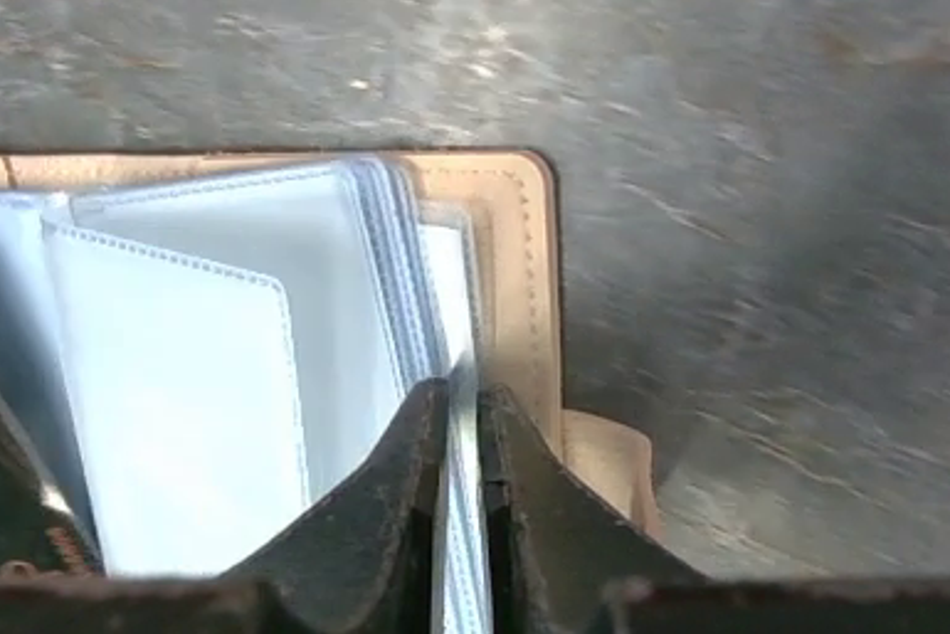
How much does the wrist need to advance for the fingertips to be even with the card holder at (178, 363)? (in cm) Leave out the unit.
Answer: 1.7
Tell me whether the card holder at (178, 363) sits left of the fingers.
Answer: Yes.
